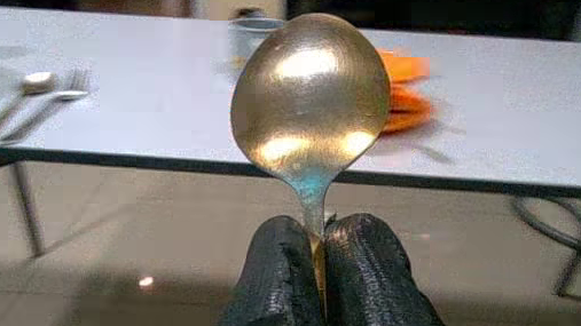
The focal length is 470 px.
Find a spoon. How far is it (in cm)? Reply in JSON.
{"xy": [309, 102], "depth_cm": 11.7}
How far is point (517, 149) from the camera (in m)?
0.480
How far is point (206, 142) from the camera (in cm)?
46.2
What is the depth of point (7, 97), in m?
0.544
